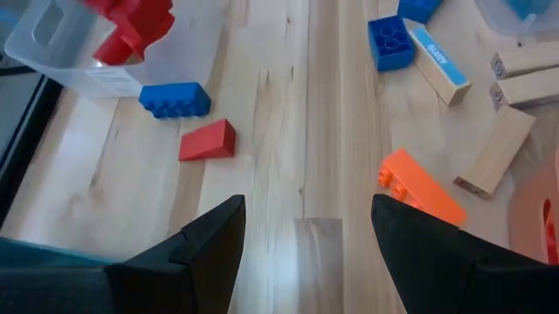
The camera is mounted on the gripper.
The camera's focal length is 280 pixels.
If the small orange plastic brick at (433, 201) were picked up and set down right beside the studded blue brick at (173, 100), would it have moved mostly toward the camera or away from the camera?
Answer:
away from the camera
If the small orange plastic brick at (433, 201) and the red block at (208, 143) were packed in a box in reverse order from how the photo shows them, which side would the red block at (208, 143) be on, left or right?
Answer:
right
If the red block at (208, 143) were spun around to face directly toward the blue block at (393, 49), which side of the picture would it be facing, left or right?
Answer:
right
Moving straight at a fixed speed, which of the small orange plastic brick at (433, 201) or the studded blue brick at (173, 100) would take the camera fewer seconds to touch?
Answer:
the small orange plastic brick
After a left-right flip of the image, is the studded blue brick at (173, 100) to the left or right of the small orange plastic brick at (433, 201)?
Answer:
right
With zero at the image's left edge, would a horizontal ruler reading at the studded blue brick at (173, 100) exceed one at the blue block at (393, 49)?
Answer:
no
